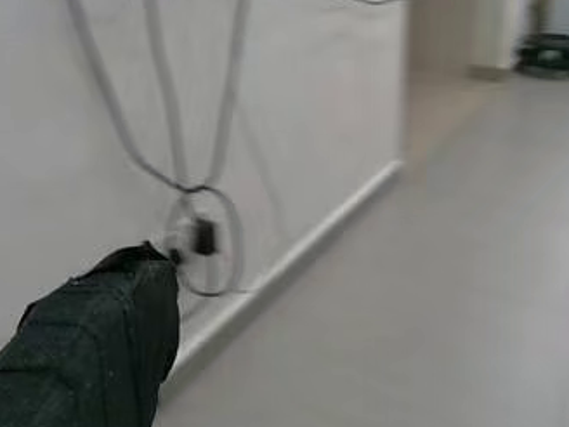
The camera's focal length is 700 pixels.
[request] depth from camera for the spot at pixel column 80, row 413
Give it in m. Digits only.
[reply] 0.075
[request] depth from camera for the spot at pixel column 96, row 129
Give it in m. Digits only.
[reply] 1.016
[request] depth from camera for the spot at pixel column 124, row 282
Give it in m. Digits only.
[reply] 0.093
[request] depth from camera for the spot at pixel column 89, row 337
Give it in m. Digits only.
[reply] 0.081
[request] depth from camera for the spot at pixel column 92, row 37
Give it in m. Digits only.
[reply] 0.969
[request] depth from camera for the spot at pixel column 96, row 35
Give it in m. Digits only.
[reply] 0.974
